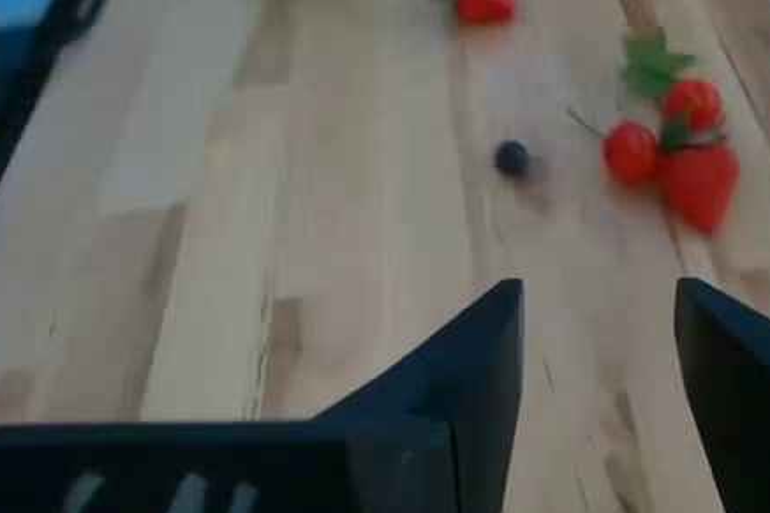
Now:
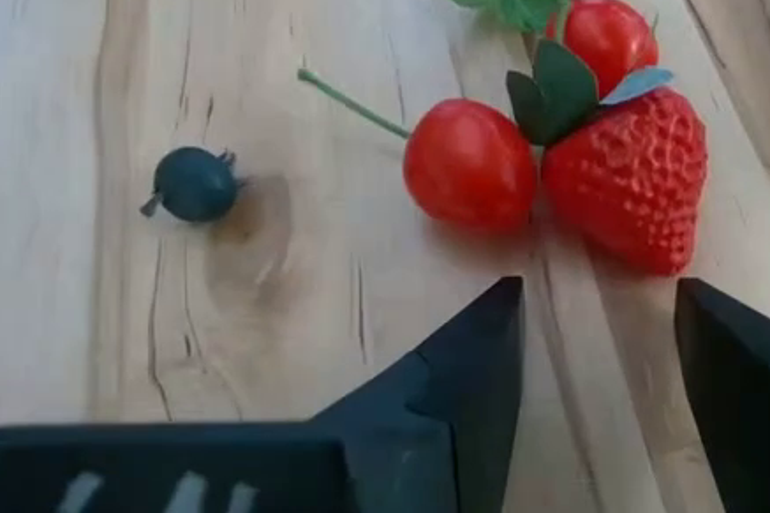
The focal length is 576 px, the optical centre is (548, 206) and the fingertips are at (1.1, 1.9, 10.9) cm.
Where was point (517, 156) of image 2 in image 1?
[654, 157]
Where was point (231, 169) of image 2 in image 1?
[526, 151]
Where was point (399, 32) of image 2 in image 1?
[590, 93]
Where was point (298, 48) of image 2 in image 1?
[543, 99]
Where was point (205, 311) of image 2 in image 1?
[516, 210]
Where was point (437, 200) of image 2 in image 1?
[619, 168]
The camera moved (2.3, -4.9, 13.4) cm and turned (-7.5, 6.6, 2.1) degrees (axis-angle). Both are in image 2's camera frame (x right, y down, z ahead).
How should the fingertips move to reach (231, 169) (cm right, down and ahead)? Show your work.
Same point in image 1: (526, 151)
Lens distortion: small
Corrected for the turn = (526, 151) rotated by (7.5, -6.6, -2.1) degrees = (454, 74)
Shift in x = 454 − 231 = 223 px
Pixels from centre = 454 − 548 = -94 px
Depth = (focal length × move right − pixels from centre × move ahead) ÷ shift = (576 × 2.3 − (-94) × 13.4) ÷ 223 = (1324.8 − (-1259.6)) ÷ 223 = 2584.4 ÷ 223 = 11.6 cm
Right of the camera = (x − centre x) × depth ÷ focal length = (231 − 548) × 11.6 ÷ 576 = -6.4 cm
Down from the camera = (y − centre y) × depth ÷ focal length = (169 − 206) × 11.6 ÷ 576 = -0.7 cm
Offset = (right, down, depth) − fingertips = (-6.4, -0.7, 11.6) − (1.1, 1.9, 10.9) = (-7.5, -2.6, 0.7) cm
Is that point where the fingertips would close? no
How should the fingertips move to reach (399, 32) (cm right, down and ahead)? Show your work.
Same point in image 1: (590, 93)
Lens distortion: small
Corrected for the turn = (590, 93) rotated by (7.5, -6.6, -2.1) degrees = (518, 12)
Shift in x = 518 − 399 = 119 px
Pixels from centre = 518 − 548 = -30 px
Depth = (focal length × move right − pixels from centre × move ahead) ÷ shift = (576 × 2.3 − (-30) × 13.4) ÷ 119 = (1324.8 − (-402)) ÷ 119 = 1726.8 ÷ 119 = 14.5 cm
Right of the camera = (x − centre x) × depth ÷ focal length = (399 − 548) × 14.5 ÷ 576 = -3.8 cm
Down from the camera = (y − centre y) × depth ÷ focal length = (32 − 206) × 14.5 ÷ 576 = -4.4 cm
Offset = (right, down, depth) − fingertips = (-3.8, -4.4, 14.5) − (1.1, 1.9, 10.9) = (-4.9, -6.3, 3.6) cm
Is that point where the fingertips would close? no
